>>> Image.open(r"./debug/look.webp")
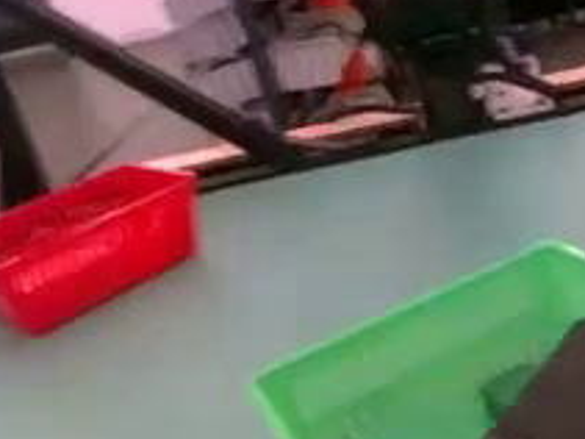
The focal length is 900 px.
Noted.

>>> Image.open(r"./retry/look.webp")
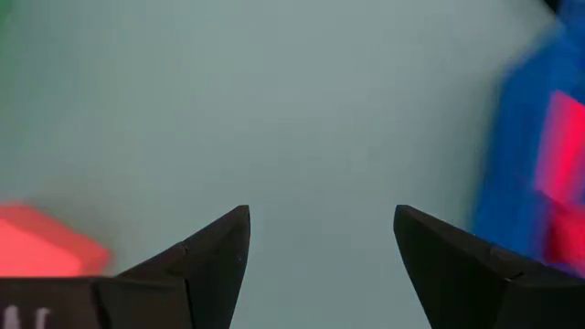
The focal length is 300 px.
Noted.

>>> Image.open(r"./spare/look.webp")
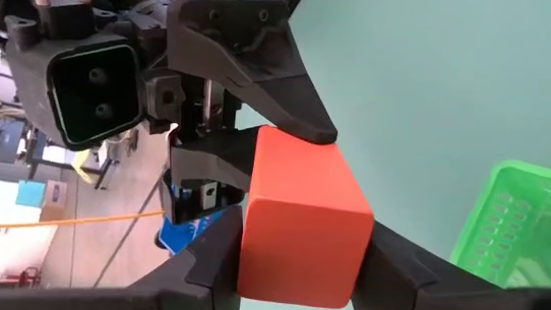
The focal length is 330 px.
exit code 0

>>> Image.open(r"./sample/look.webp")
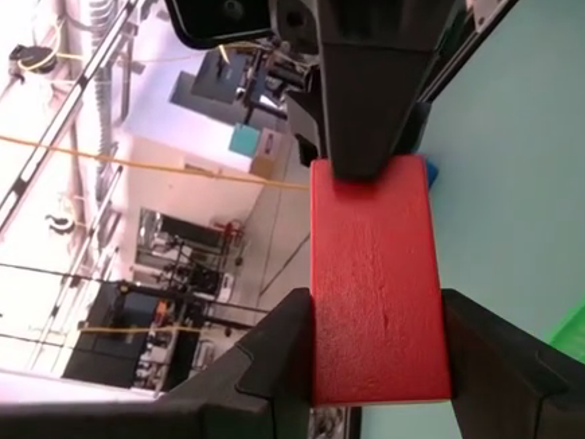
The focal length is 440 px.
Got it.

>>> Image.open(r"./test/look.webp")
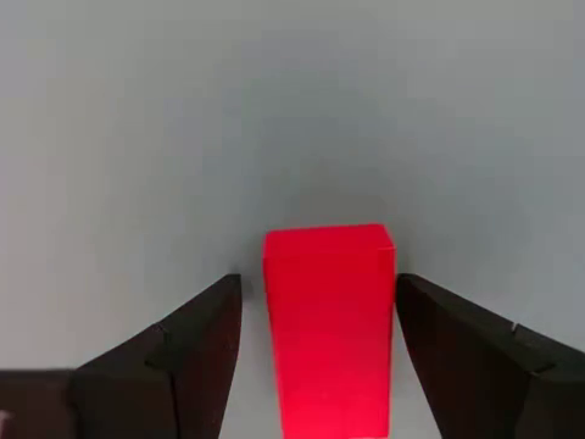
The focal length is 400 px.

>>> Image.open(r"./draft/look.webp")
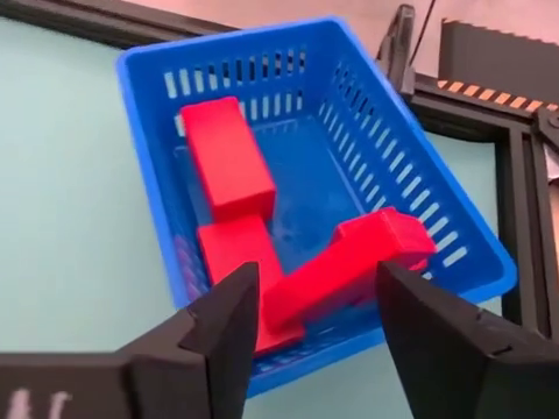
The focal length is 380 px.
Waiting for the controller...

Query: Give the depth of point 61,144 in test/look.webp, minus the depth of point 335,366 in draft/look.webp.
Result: -5.2 cm
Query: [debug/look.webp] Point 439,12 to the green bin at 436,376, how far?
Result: ~38.0 cm
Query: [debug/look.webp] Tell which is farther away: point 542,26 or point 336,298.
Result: point 542,26
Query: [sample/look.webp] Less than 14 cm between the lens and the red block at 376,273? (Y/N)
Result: Y
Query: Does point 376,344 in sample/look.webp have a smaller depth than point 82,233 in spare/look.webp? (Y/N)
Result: Y
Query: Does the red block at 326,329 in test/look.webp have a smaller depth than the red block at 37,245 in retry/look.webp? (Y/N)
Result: Y
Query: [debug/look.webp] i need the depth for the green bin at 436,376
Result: ~38.1 cm
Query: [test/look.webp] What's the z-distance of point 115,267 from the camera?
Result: ~11.7 cm
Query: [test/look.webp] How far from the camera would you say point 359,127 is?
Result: ~10.3 cm
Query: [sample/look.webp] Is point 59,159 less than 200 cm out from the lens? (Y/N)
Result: N
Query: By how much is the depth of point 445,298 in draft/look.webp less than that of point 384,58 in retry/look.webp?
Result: 12.2 cm
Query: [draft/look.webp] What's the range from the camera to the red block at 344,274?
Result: ~11.9 cm
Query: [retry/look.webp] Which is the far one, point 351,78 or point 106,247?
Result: point 351,78
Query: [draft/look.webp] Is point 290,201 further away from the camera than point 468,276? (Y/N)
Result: Y
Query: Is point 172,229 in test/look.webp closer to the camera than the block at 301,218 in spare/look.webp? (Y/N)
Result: N
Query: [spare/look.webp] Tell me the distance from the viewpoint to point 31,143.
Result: ~355.4 cm
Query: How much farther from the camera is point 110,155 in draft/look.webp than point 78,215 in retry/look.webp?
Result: 3.4 cm
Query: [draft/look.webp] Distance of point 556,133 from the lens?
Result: ~21.5 cm
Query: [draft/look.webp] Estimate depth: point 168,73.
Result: ~19.1 cm
